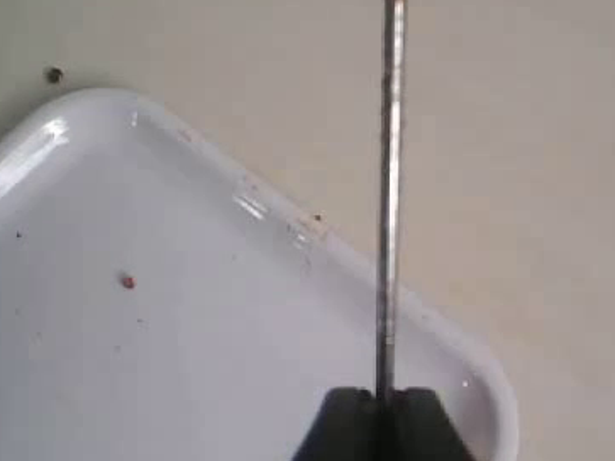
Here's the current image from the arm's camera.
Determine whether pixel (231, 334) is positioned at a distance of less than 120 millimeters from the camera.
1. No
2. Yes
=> 1.
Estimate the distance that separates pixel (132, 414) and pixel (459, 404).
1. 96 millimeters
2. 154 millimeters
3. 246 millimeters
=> 1.
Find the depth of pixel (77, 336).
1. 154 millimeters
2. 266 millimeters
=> 2.
